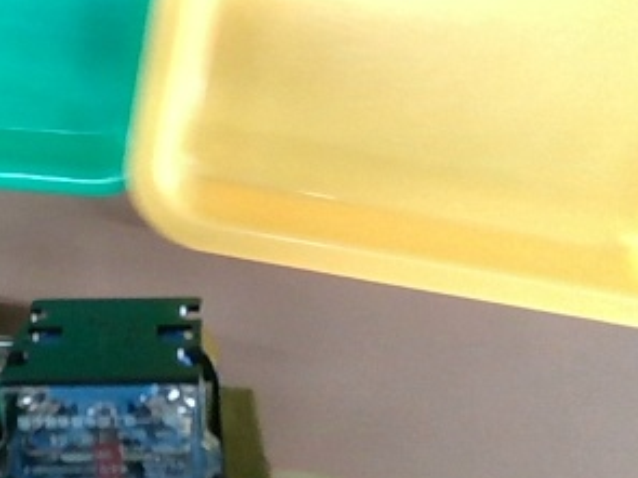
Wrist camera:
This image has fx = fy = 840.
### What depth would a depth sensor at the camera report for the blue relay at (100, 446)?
136 mm.

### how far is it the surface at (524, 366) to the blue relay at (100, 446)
324 mm.

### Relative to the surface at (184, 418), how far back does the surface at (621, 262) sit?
274 mm.

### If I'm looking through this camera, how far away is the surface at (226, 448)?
138 mm.

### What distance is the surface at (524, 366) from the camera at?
431 mm.

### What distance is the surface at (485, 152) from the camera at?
388 mm.

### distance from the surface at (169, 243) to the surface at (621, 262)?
206 mm.

